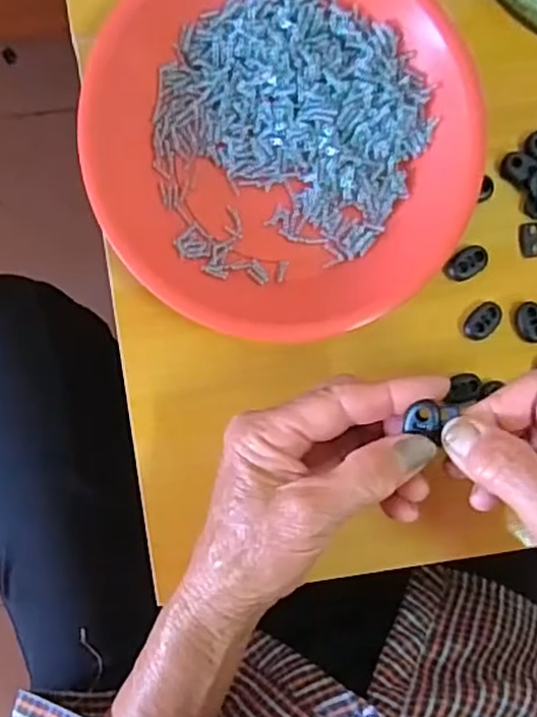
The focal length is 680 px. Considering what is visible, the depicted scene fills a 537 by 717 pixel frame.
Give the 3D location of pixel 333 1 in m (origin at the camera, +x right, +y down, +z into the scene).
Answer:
(0.030, -0.174, 0.383)

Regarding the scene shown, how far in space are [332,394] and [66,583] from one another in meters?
0.227

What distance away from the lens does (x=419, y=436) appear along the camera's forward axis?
297mm

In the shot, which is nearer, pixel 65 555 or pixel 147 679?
pixel 147 679

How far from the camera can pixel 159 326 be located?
0.366 metres

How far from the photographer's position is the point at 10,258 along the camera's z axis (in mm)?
842

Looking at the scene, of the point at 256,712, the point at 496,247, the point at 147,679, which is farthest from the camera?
the point at 496,247

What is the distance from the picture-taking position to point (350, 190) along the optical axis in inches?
14.90

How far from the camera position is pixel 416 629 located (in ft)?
1.309

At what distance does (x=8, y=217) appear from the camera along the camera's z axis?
839 mm

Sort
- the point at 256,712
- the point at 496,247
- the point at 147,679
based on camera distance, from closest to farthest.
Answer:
the point at 147,679 < the point at 256,712 < the point at 496,247

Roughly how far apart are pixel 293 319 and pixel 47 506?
0.678ft

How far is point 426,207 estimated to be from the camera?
0.374 metres

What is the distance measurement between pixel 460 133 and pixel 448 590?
0.866 ft

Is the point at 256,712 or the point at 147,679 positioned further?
the point at 256,712

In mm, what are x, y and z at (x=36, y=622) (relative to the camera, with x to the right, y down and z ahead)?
(-151, 172, 406)

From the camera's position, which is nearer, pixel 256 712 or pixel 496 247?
pixel 256 712

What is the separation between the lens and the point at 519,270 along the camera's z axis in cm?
39.0

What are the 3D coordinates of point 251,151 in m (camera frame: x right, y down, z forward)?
(-0.010, -0.102, 0.373)

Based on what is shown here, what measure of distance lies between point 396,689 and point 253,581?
13.1 centimetres

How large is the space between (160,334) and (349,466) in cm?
13.3

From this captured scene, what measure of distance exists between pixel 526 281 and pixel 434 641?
8.32 inches

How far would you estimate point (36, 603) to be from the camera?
40.6cm
